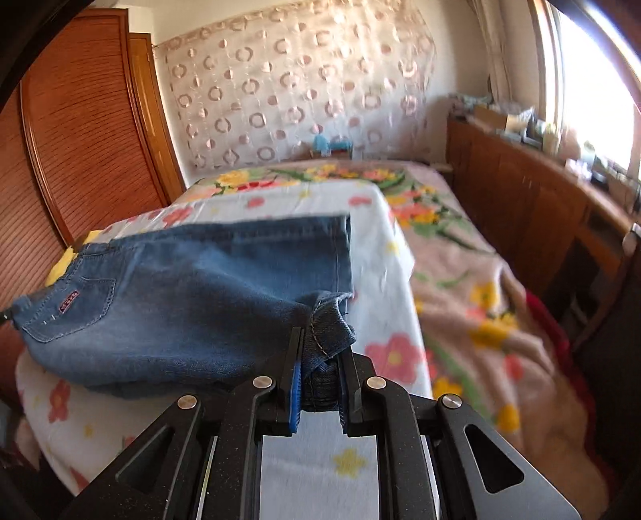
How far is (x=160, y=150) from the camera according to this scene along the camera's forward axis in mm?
1682

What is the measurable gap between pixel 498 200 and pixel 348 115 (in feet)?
4.258

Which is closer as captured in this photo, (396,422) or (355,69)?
(396,422)

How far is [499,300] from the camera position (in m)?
0.449

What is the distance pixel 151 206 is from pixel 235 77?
1.318m

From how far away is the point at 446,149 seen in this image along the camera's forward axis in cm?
172.1

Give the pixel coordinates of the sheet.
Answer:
[385, 248]

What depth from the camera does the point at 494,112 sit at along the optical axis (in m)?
1.020

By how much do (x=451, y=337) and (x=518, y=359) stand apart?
0.150m

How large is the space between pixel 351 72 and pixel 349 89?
15.1 centimetres

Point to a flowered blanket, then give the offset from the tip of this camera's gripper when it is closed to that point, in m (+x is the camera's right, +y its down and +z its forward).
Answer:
[473,280], offset (0.370, -0.030, 0.376)

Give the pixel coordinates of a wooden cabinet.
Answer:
(533, 199)

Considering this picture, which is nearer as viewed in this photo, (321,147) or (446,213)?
(446,213)

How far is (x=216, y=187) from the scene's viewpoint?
1165 millimetres

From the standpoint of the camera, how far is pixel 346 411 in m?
0.069

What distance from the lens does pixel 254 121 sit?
178.1 centimetres

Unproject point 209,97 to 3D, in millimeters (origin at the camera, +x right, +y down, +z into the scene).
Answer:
(-894, -1544, 1618)

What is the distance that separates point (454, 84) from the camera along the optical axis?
1354mm

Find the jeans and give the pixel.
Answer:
[192,297]

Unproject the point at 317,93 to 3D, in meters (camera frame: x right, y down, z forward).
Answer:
(0.024, -1.454, 1.617)

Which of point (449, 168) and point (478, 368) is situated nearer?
point (478, 368)
